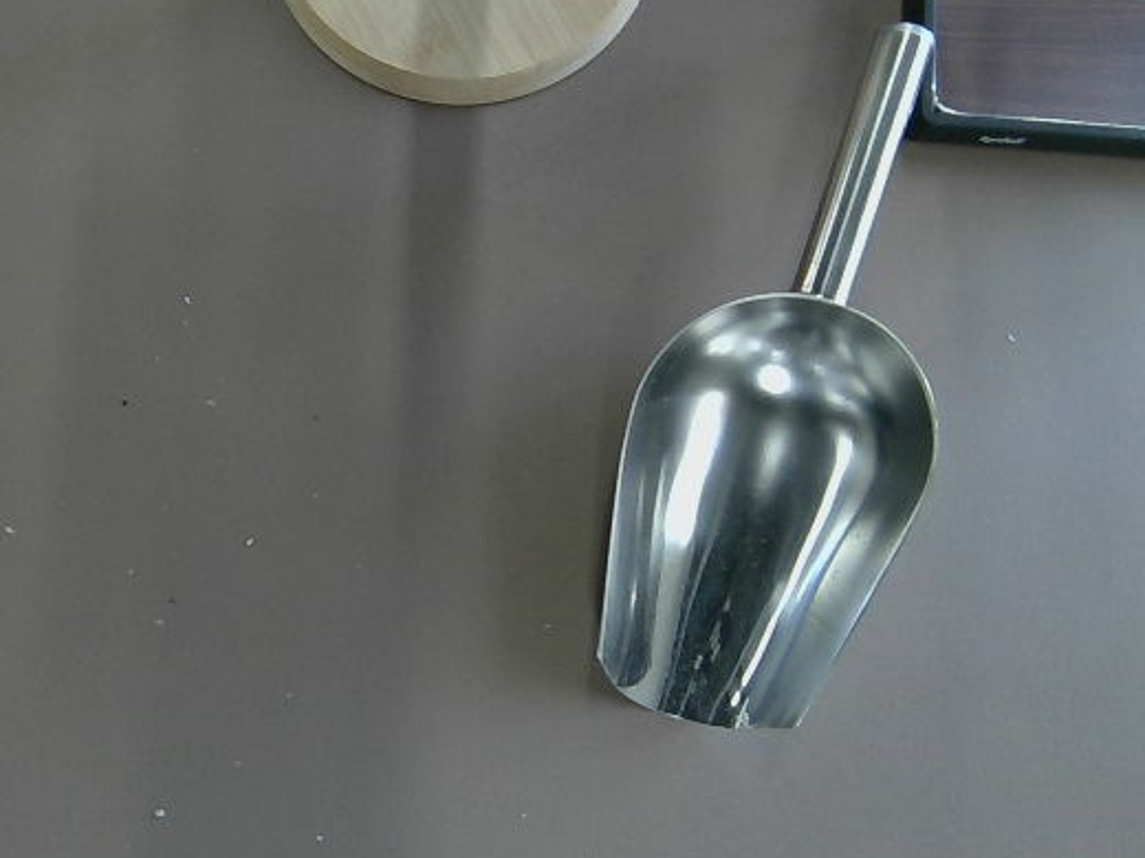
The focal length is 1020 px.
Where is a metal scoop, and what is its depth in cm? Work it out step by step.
Position in the image: (780, 430)
Endpoints: (688, 718), (918, 27)
Size in pixels = sqrt((918 - 688)^2 + (718 - 27)^2) = 728 px
Physical size: about 23.7 cm
Depth = focal length * physical size / size in pixels = 1020 * 23.7 / 728 = 33.2 cm
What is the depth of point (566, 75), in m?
0.385
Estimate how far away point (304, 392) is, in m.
0.370
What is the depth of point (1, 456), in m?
0.367
